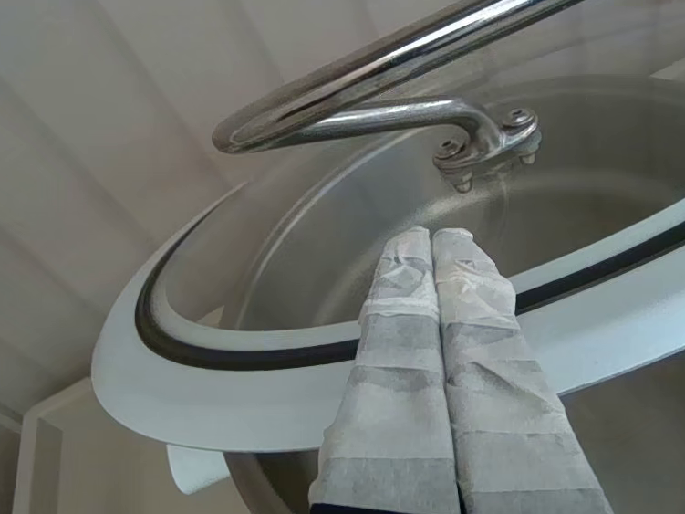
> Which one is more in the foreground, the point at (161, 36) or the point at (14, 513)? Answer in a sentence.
Between the point at (161, 36) and the point at (14, 513), the lens is nearest to the point at (161, 36).
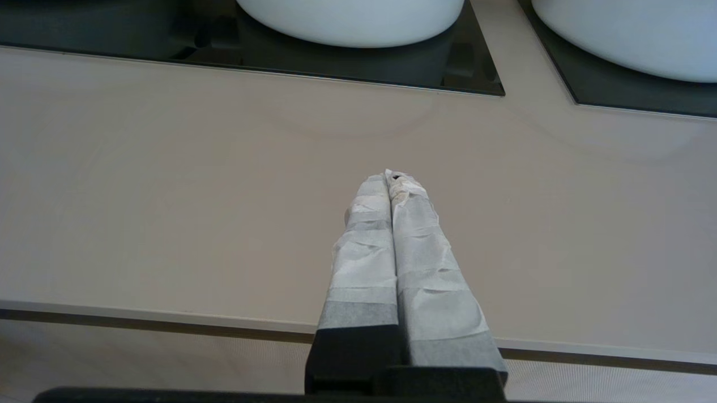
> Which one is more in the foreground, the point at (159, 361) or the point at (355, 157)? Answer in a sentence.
Between the point at (159, 361) and the point at (355, 157), the lens is nearest to the point at (159, 361).
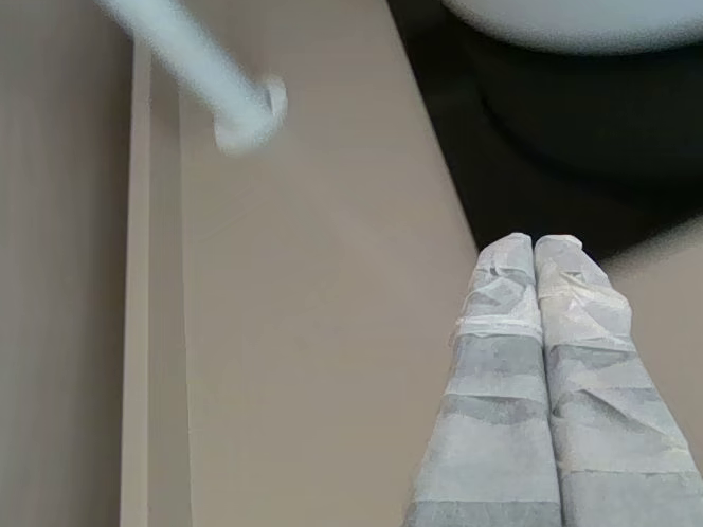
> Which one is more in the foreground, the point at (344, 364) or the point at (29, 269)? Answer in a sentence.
Between the point at (344, 364) and the point at (29, 269), the lens is nearest to the point at (344, 364).
